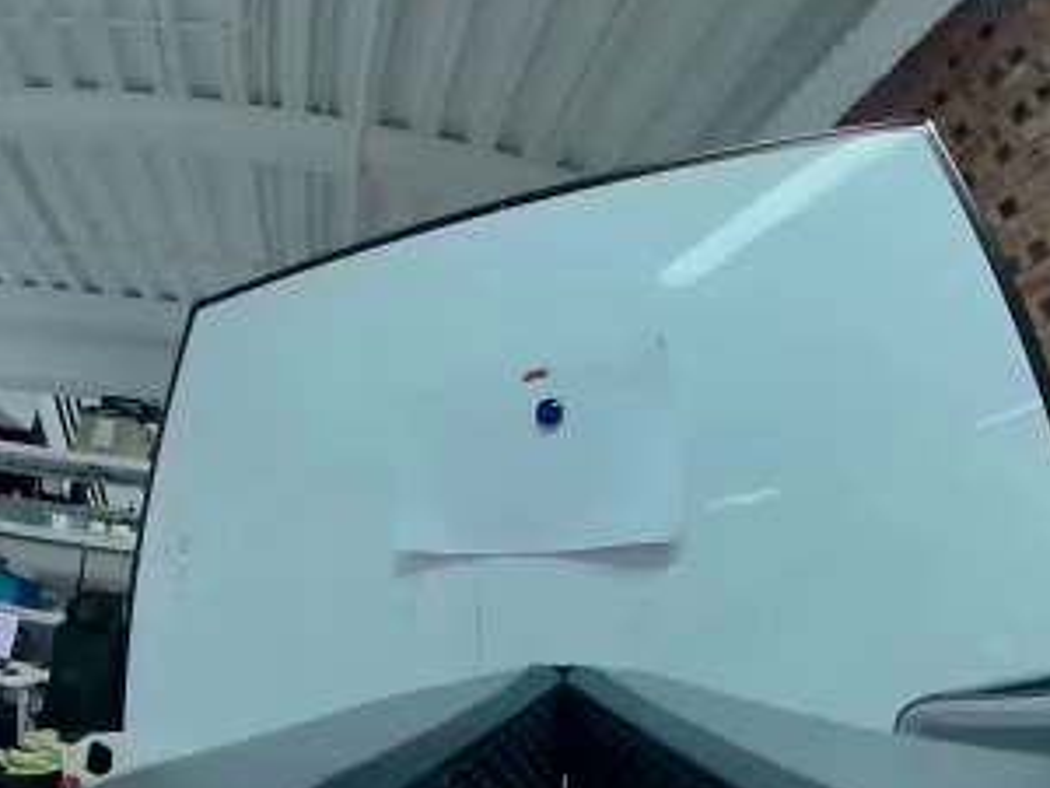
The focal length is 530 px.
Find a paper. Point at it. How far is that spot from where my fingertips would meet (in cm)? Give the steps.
Where the fingertips would meet: at (591, 648), depth ≈ 11.0 cm
Paper: at (498, 474), depth ≈ 52.0 cm
Forward = object depth - fingertip depth = 52.0 - 11.0 = 41.0 cm
Right of the fingertips ≈ -6.5 cm
Down from the fingertips ≈ 1.5 cm
Distance = √(forward² + right² + down²) = √(41.0² + (-6.5)² + 1.5²) = 41.5 cm
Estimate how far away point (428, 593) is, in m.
0.501
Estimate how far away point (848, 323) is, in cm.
45.9
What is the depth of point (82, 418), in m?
2.589
